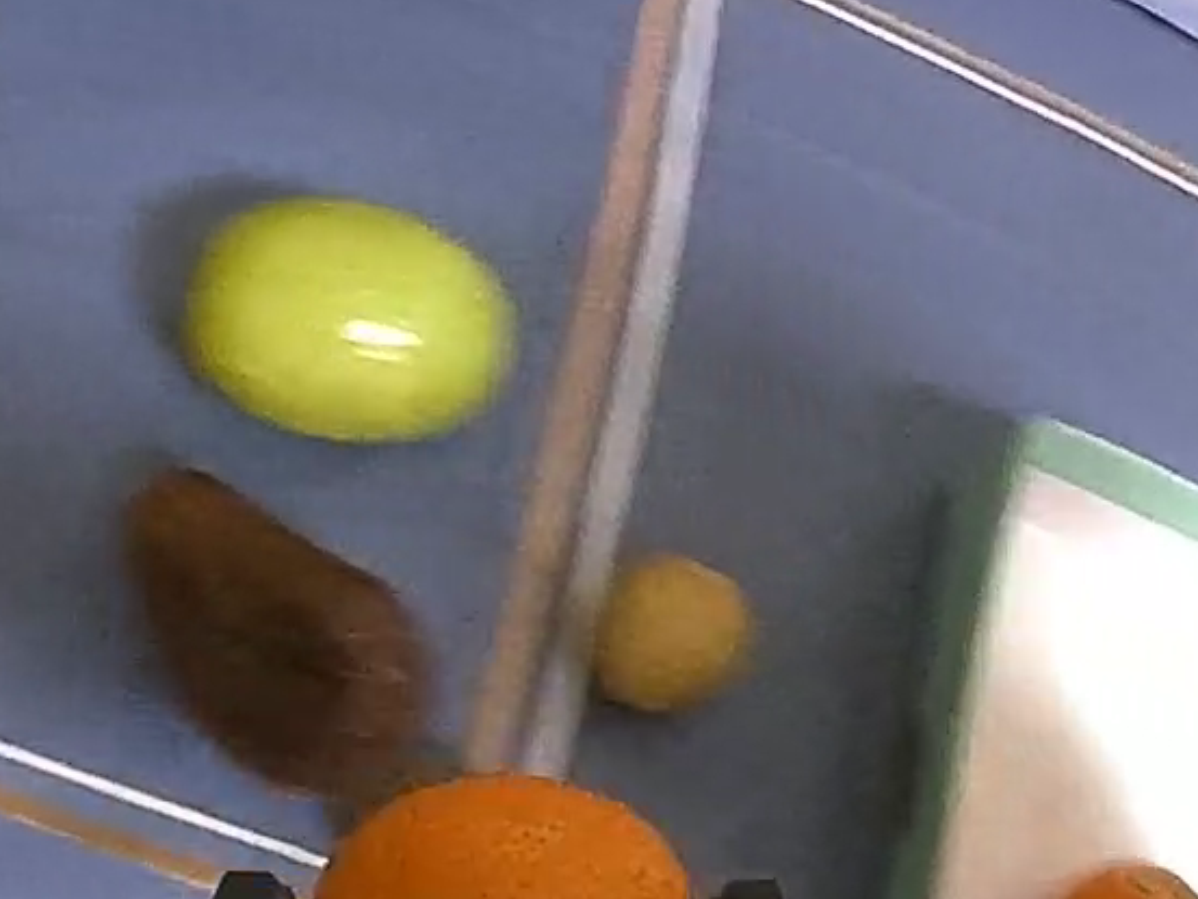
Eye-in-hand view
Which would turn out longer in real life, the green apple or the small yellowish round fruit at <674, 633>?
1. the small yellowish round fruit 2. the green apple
2
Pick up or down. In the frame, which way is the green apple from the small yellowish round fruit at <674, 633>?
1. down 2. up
2
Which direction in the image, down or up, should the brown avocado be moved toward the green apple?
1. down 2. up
2
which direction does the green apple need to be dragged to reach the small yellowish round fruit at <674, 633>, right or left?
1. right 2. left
1
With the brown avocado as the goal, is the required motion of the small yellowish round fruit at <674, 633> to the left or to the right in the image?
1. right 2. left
2
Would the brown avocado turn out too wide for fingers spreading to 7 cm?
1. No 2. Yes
1
